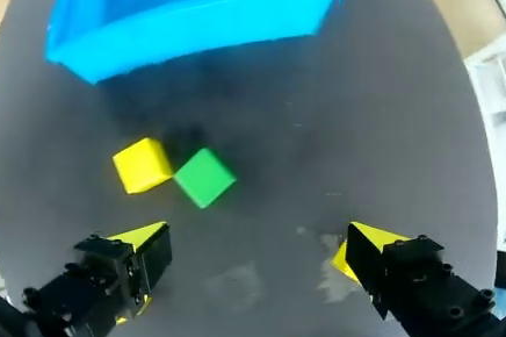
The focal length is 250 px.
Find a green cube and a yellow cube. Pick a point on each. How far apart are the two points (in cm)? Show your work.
Green cube: pixel (204, 178), depth: about 15.6 cm
Yellow cube: pixel (142, 165), depth: about 15.2 cm
Gap in the image plane: about 4.5 cm
Depth gap = 15.6 - 15.2 = 0.4 cm
Distance = sqrt(gap in the image plane^2 + depth gap^2) = sqrt(4.5^2 + 0.4^2) = 4.5 cm
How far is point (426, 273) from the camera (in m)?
0.06
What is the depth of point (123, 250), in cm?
6.4
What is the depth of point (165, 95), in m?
0.19
